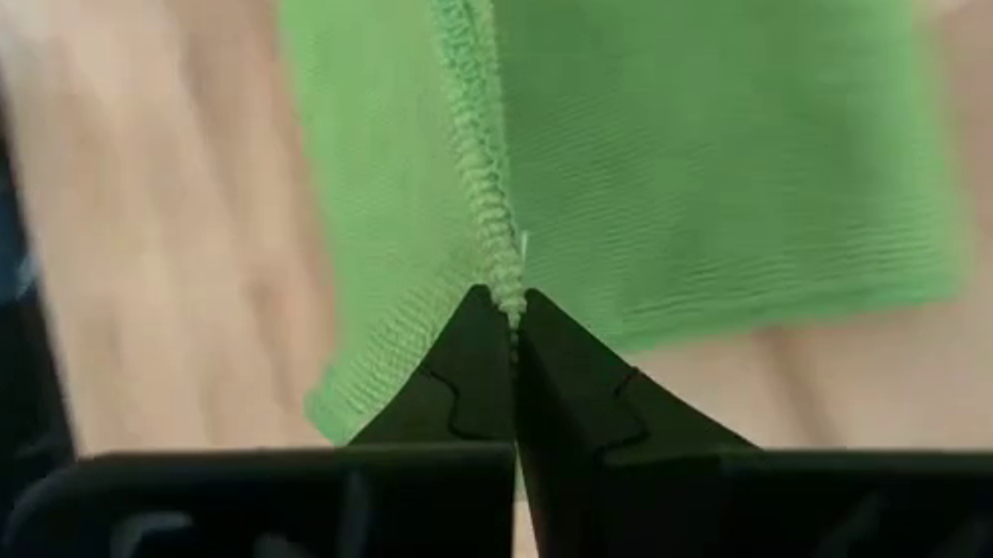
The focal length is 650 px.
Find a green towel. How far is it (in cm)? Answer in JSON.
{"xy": [615, 89], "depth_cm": 18.3}
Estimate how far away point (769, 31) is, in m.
0.166
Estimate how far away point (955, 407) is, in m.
0.153
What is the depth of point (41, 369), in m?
0.347
